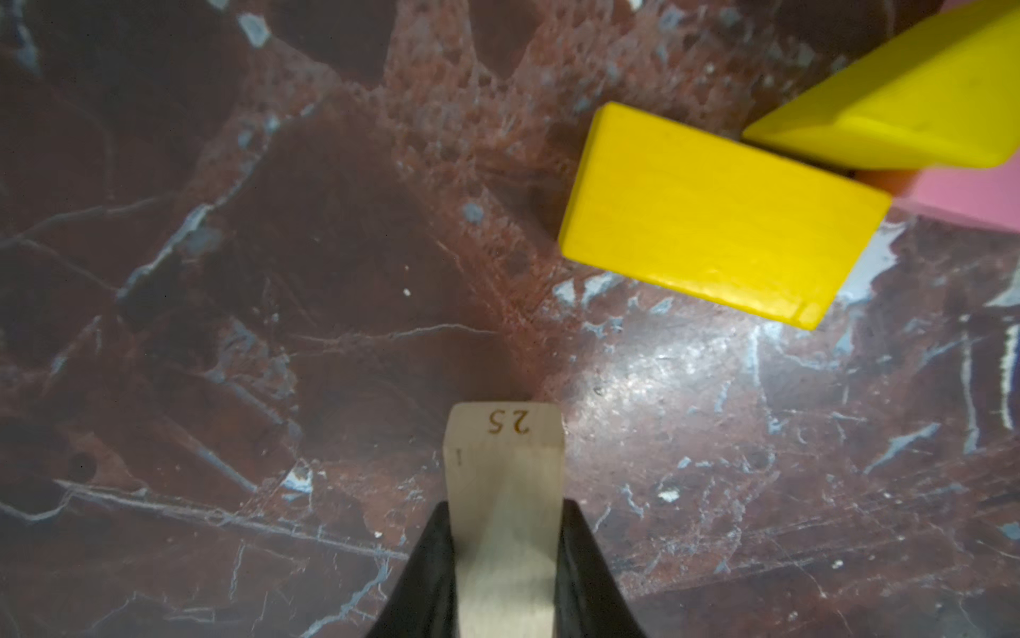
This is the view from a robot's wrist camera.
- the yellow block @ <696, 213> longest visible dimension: 6.2 centimetres
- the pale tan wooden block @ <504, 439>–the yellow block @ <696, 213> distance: 5.9 centimetres
